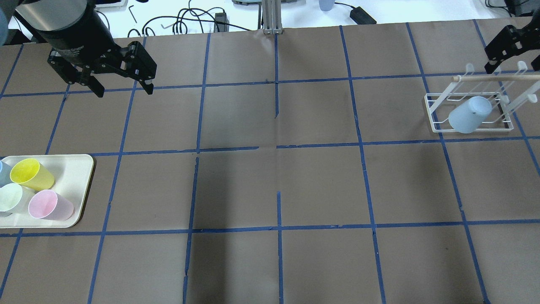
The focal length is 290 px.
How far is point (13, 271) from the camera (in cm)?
77.3
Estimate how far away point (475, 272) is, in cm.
71.8
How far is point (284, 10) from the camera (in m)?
1.228
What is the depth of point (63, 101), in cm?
99.7
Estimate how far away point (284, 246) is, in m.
0.766
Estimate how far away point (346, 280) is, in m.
0.721
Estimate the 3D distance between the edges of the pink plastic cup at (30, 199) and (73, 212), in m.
0.105
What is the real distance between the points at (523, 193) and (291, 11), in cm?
101.3
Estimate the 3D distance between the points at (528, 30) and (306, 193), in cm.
56.8
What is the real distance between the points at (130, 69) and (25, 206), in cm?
58.2
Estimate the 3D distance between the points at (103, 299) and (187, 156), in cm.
42.4
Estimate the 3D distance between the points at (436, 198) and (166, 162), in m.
0.772
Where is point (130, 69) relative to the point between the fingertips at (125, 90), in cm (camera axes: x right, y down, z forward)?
3.9, -2.0, -6.2
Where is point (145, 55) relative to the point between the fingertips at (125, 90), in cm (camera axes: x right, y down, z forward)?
6.6, -4.0, -7.1
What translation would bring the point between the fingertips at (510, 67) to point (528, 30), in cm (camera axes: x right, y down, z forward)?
-4.3, -3.7, -9.1
